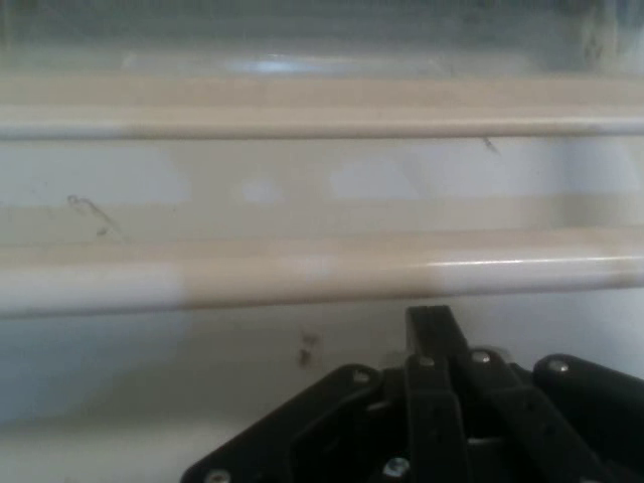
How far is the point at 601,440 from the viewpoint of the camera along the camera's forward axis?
12.9cm

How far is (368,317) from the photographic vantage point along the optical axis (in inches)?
11.54

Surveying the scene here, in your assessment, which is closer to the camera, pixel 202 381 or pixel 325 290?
pixel 325 290

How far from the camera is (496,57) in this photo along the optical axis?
38.8cm

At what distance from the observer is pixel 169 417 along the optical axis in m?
0.26

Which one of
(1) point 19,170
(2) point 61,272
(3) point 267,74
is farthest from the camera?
(3) point 267,74

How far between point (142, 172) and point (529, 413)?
10.15 inches

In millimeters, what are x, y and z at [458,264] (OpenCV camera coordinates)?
(38, 7, 170)

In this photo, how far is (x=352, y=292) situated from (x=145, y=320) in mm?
147

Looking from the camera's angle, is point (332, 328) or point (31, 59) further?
point (31, 59)

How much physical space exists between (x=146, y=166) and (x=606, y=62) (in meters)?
0.29

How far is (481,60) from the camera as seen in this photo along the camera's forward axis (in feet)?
1.27

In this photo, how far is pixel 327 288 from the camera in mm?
166

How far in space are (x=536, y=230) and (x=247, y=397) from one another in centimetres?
14.9

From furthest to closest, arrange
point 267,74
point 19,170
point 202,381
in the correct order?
1. point 267,74
2. point 19,170
3. point 202,381

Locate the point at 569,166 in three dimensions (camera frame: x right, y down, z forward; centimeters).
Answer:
(14.1, -4.3, 35.2)

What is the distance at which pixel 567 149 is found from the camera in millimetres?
357

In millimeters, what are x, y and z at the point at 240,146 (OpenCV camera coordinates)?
(-45, -52, 335)

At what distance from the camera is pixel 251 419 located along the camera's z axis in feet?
0.87

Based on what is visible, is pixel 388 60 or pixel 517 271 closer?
pixel 517 271

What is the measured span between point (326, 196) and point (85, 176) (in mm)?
125

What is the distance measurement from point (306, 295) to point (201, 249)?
31 millimetres

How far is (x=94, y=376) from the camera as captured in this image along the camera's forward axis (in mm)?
267
